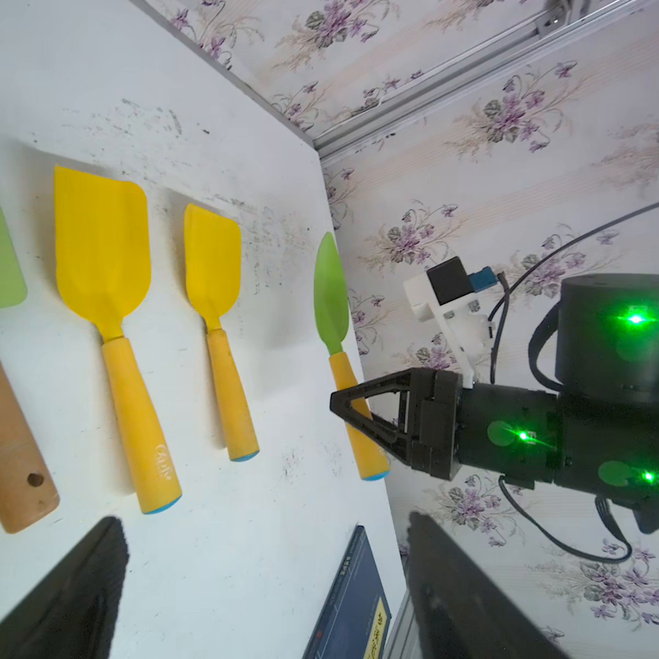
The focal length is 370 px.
Approach-axis distance from fingertips to the narrow yellow shovel at (x=213, y=234), please.
Answer:
10.4 inches
Forward gap along the gripper's axis between gripper tips and the dark blue book at (x=348, y=635)?
Answer:
6.2 inches
Left or right: where is the dark blue book at (x=348, y=635) relative to the jaws?
Answer:
right
For alignment with the narrow yellow shovel at (x=213, y=234), how should the TCP move sideways and vertically in the tool frame?
Answer:
left 2.1 inches / up 0.3 inches
Camera frame question: should the TCP go up or down to point at the dark blue book at (x=348, y=635)?
Answer:
down
